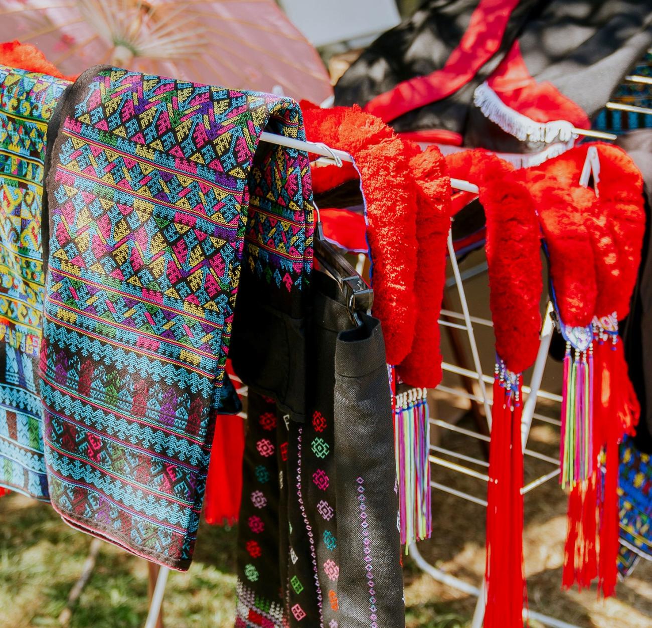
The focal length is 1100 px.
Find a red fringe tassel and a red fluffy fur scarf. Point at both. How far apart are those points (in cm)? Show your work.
Red fringe tassel: at (604, 478), depth ≈ 188.5 cm
Red fluffy fur scarf: at (608, 378), depth ≈ 177.5 cm
Difference in the image plane ≈ 17.9 cm
Depth difference = 188.5 - 177.5 = 11.0 cm
Distance = √(difference in the image plane² + depth difference²) = √(17.9² + 11.0²) = 21.0 cm
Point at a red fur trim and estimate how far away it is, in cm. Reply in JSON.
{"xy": [380, 212], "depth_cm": 143.5}
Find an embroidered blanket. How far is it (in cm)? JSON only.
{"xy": [158, 289], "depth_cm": 147.7}
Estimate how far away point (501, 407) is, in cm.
169.0
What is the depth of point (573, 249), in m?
1.653
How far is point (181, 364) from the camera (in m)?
1.469
